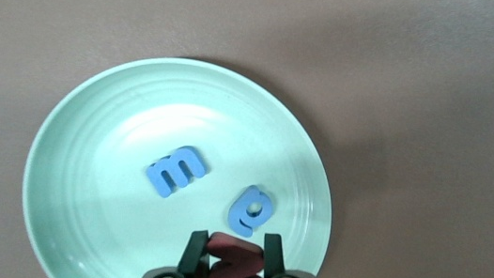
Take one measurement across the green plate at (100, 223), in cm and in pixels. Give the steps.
Real span ≈ 19.2 cm
Edge pixels: (24, 186), (319, 158)
Span in the image = √((319 - 24)² + (186 - 158)²) = 296 px
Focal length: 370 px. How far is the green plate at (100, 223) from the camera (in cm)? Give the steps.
Depth = focal length × real span / span in the image = 370 × 19.2 / 296 = 24.0 cm
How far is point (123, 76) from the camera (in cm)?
22.5
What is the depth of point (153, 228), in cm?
26.1
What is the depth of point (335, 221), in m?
0.26
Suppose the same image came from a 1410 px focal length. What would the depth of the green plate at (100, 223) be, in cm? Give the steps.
Depth = focal length × real span / span in the image = 1410 × 19.2 / 296 = 91.5 cm
